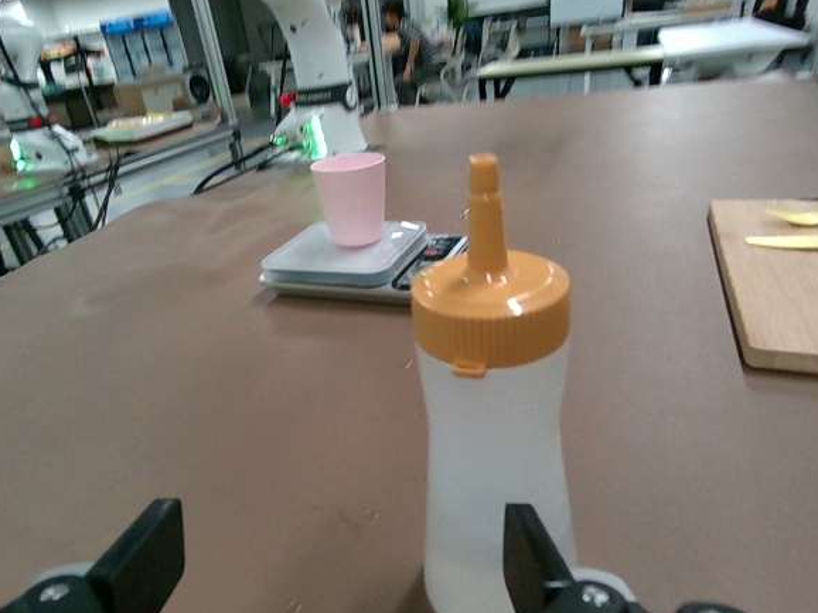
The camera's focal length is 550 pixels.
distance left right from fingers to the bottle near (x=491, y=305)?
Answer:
Right by 43 millimetres
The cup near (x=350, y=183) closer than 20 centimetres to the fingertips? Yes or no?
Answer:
No
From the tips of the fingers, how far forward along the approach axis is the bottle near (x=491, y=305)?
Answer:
8 millimetres
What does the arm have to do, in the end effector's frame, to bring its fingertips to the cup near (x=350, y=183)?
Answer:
Left by 18 millimetres, up by 142 millimetres and forward by 384 millimetres
